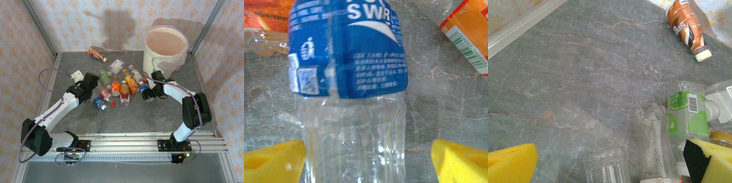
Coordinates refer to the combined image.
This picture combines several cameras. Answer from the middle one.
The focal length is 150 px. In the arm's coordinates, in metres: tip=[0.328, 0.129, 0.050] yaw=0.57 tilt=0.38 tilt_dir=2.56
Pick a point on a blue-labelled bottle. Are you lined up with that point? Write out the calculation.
Blue-labelled bottle: at (350, 76)
Going straight down, the gripper lands at: (374, 127)
Error right in the image: about -0.002 m
Error up in the image: about 0.044 m
Image right, in the arm's axes = (cos(yaw), sin(yaw)) = (cos(0.57), sin(0.57)) = (0.842, 0.540)
Image up, in the arm's axes = (-sin(yaw), cos(yaw)) = (-0.540, 0.842)
Move = error right * image right + error up * image up = -0.002 * (0.842, 0.540) + 0.044 * (-0.540, 0.842) = (-0.025, 0.036) m
Goal = tip + move = (0.328, 0.129) + (-0.025, 0.036) = (0.303, 0.165) m
Length of the move = sqrt((-0.025)^2 + 0.036^2) = 0.044 m
Lined up (within 0.02 m)? 0.044 >= 0.02, so no
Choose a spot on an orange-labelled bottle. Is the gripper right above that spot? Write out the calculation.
Orange-labelled bottle: at (469, 34)
Going straight down, the gripper lands at: (374, 127)
Error right in the image: about 0.055 m
Error up in the image: about 0.066 m
Image right, in the arm's axes = (cos(yaw), sin(yaw)) = (cos(0.57), sin(0.57)) = (0.842, 0.540)
Image up, in the arm's axes = (-sin(yaw), cos(yaw)) = (-0.540, 0.842)
Move = error right * image right + error up * image up = 0.055 * (0.842, 0.540) + 0.066 * (-0.540, 0.842) = (0.011, 0.085) m
Goal = tip + move = (0.328, 0.129) + (0.011, 0.085) = (0.339, 0.214) m
Length of the move = sqrt(0.011^2 + 0.085^2) = 0.086 m
Lined up (within 0.02 m)? 0.086 >= 0.02, so no
